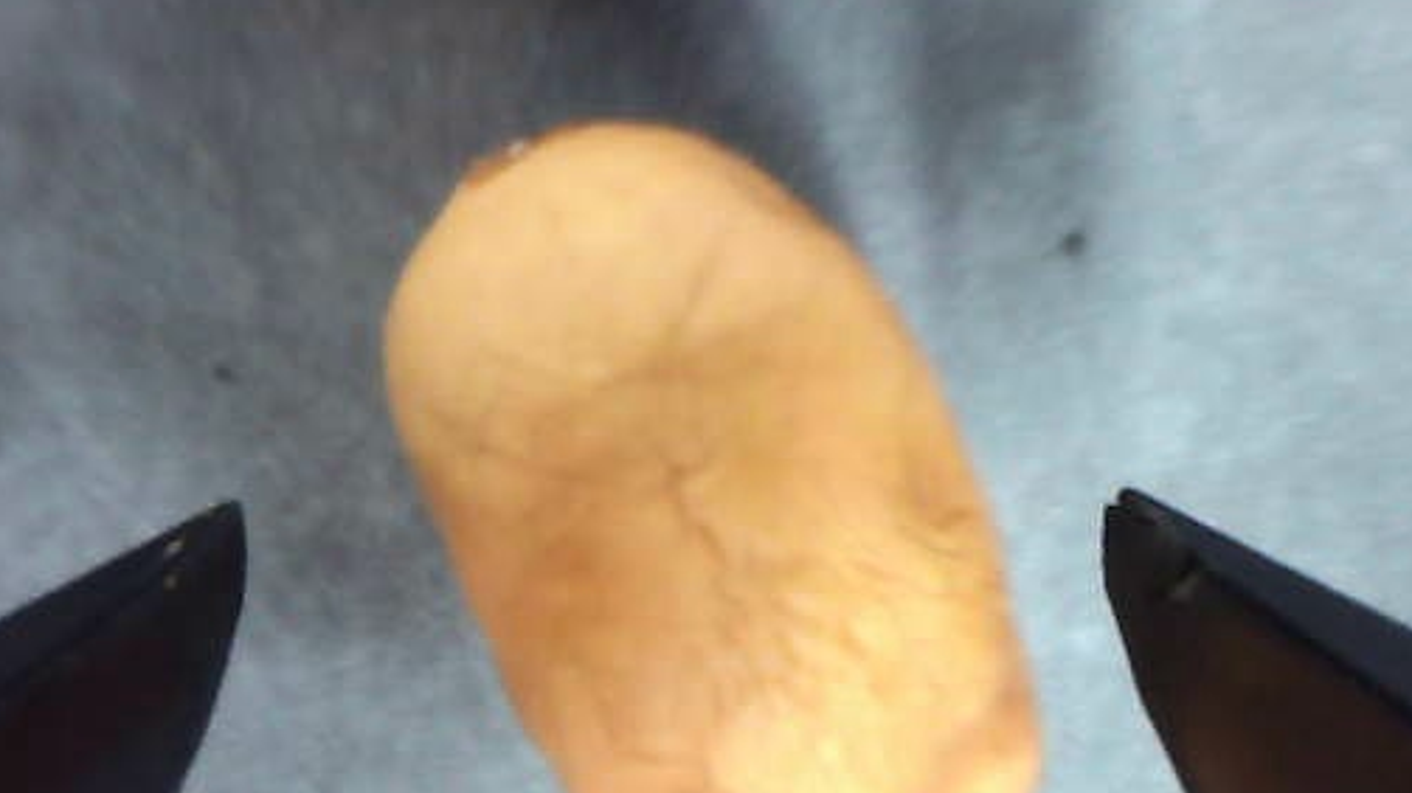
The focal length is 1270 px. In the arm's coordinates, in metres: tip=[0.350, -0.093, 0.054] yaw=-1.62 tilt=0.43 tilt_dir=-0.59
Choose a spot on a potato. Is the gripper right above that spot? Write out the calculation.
Potato: at (710, 518)
Spot straight below the gripper: (678, 538)
Error right in the image ≈ 0.001 m
Error up in the image ≈ 0.004 m
Image right, in the arm's axes = (cos(yaw), sin(yaw)) = (cos(-1.62), sin(-1.62)) = (-0.049, -0.999)
Image up, in the arm's axes = (-sin(yaw), cos(yaw)) = (0.999, -0.049)
Move = error right * image right + error up * image up = 0.001 * (-0.049, -0.999) + 0.004 * (0.999, -0.049) = (0.004, -0.001) m
Goal = tip + move = (0.350, -0.093) + (0.004, -0.001) = (0.354, -0.094) m
Distance to move = sqrt(0.004^2 + (-0.001)^2) = 0.004 m
Lined up (within 0.02 m)? 0.004 < 0.02, so yes
